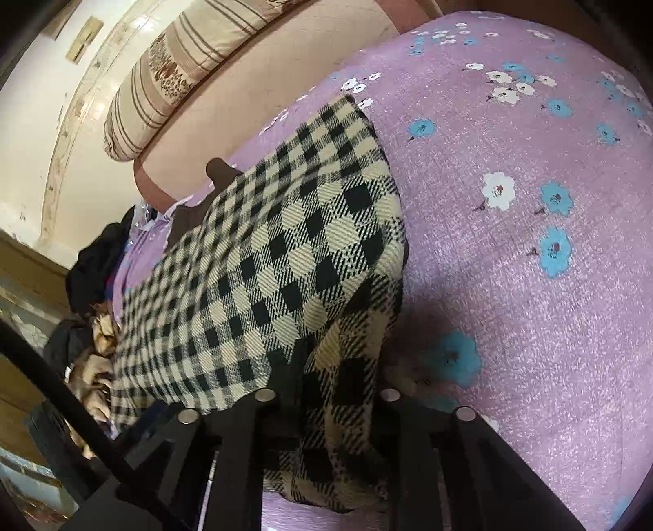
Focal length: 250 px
How far away from the viewer does the spot at pixel (140, 221) sit? (in m)
Answer: ~0.562m
How far away from the viewer does the spot at pixel (489, 278) sit? (in m)
Answer: ~0.097m
How far away from the viewer does the spot at pixel (347, 300) sit? (in m)
Answer: ~0.102m
How far away from the viewer does the spot at pixel (408, 315) sit? (in m)
Answer: ~0.117m
How far away from the viewer does the spot at pixel (370, 273) sit? (in m)
Answer: ~0.096m
How far away from the viewer does the spot at pixel (518, 380) sit? (in m)
Answer: ~0.073m
